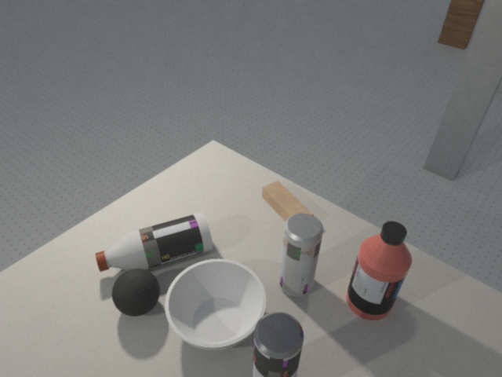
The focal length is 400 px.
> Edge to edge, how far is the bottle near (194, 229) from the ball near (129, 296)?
1.1 cm.
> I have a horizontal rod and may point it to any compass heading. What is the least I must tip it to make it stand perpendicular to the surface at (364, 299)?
0°.
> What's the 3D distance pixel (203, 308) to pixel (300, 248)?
17.6 cm.
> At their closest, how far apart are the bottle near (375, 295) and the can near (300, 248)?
5.2 cm.
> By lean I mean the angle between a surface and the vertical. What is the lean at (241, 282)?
29°.
